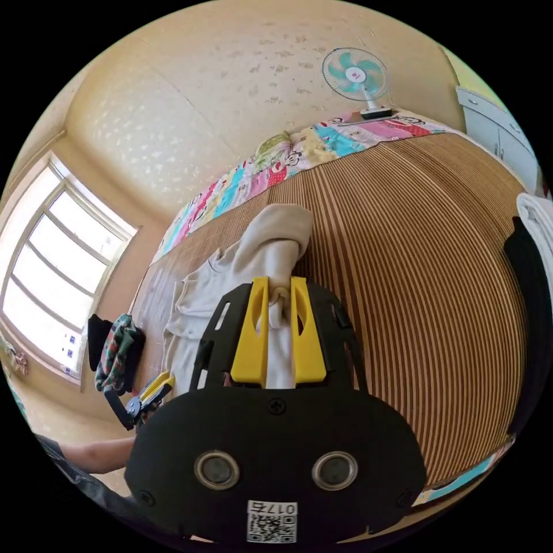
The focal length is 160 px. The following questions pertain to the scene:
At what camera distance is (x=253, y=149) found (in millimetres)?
1125

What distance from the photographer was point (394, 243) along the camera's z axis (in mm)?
244

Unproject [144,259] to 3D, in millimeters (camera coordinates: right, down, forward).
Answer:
(-1677, -277, 1622)

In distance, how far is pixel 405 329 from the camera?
0.588 feet

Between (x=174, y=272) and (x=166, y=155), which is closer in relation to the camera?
(x=174, y=272)

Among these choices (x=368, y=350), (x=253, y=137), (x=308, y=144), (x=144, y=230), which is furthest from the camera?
(x=144, y=230)

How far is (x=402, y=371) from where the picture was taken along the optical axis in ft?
0.51

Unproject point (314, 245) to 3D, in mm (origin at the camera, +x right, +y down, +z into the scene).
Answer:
(81, -78, 341)

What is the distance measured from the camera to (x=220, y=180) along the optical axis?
1281 mm

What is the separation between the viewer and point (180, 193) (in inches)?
59.92

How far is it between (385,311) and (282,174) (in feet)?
2.30

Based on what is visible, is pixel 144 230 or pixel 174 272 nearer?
pixel 174 272

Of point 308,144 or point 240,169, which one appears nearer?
point 308,144

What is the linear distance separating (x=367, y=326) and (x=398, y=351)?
0.06 m

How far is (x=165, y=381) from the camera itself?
35.9 centimetres

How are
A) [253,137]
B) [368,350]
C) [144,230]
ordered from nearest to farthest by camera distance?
[368,350] → [253,137] → [144,230]

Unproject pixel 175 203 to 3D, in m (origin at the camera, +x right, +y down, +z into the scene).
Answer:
(-1.265, -0.970, 1.634)

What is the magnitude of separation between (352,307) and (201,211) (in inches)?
46.96

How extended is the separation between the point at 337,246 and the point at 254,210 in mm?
401

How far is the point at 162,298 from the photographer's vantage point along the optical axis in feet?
2.26

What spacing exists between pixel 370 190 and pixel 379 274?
0.24m

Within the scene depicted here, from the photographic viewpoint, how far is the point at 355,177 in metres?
0.38

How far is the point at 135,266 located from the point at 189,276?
1.70m
